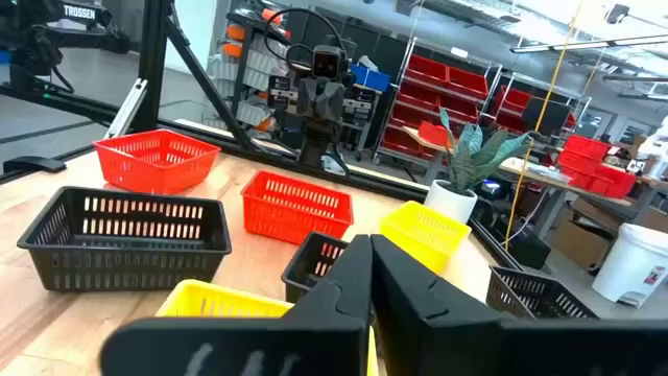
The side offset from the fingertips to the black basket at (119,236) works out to 240 mm to the left.
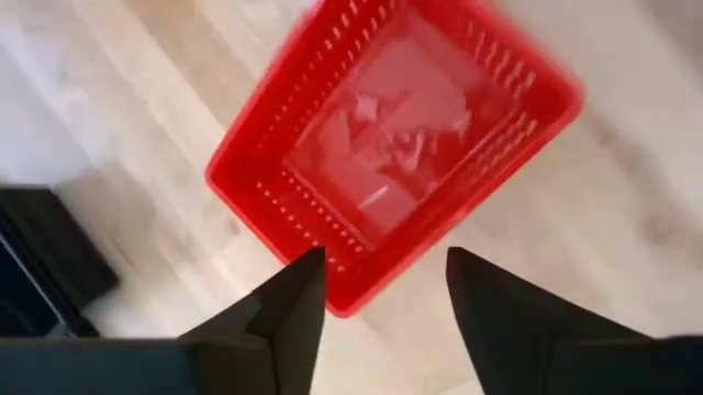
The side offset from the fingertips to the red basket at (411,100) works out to 24 mm to the right.
